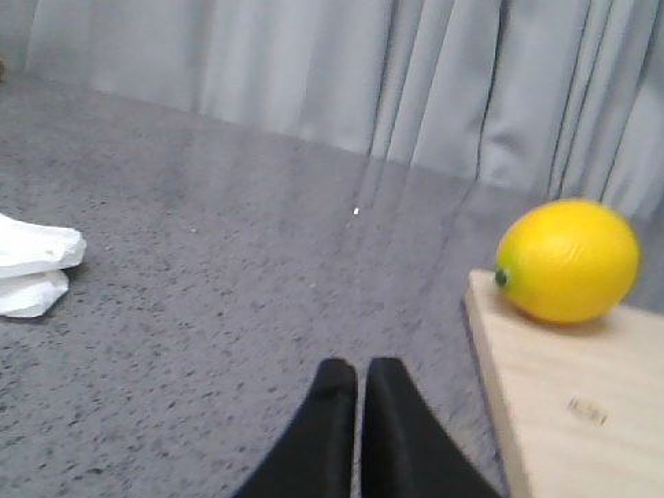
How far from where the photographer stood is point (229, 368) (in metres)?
0.32

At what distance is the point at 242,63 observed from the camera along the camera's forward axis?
0.75 meters

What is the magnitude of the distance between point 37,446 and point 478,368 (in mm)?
218

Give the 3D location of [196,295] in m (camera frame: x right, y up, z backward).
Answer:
(-0.074, -0.025, -0.376)

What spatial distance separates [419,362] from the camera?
36.2 centimetres

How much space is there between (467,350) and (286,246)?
14.9cm

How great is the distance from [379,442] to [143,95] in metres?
0.73

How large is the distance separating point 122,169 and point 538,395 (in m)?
0.37

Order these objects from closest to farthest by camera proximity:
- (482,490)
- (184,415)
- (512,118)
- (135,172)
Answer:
1. (482,490)
2. (184,415)
3. (135,172)
4. (512,118)

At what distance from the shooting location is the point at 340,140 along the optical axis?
0.76 metres

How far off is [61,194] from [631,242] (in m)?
0.36

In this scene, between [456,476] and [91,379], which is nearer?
[456,476]

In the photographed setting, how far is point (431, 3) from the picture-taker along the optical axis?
2.282 ft

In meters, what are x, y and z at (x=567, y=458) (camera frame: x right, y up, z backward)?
(0.095, -0.085, -0.277)

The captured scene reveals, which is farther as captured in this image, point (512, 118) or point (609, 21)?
point (512, 118)

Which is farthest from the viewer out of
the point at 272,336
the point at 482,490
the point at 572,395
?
the point at 272,336

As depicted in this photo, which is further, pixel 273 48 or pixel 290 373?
pixel 273 48

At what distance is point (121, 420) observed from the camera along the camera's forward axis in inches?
10.70

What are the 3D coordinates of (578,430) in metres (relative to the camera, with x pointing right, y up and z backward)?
(0.108, -0.079, -0.297)

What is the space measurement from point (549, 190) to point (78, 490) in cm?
64.5

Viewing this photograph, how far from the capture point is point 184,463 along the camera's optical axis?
258mm

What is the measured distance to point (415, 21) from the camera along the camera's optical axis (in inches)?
28.19

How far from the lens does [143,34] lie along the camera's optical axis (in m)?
0.73
